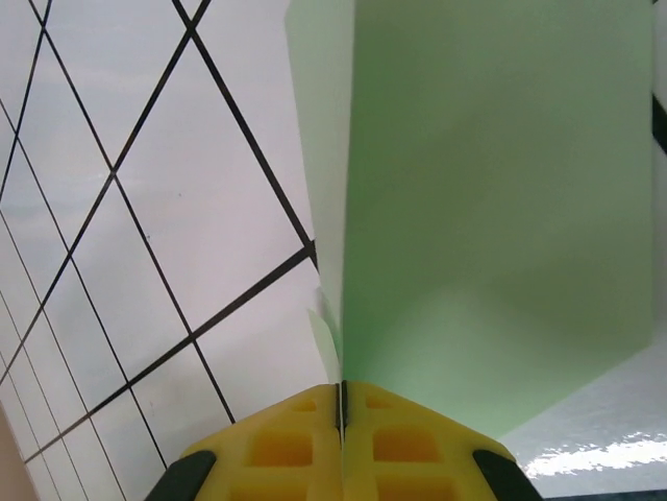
Query: What's the depth of the paper near column 490, row 208 in this frame, in cm? Round it.
Result: That's 11 cm.
Query: Find which of point column 376, row 356 and point column 596, row 347 lies farther from the camera.
Result: point column 376, row 356
Query: I'm checking: point column 613, row 366 further than 20 cm from the camera?
Result: No.
Query: Please report the distance between the lens and point column 60, row 199. Give it in cm. Round it.
Result: Depth: 27 cm.
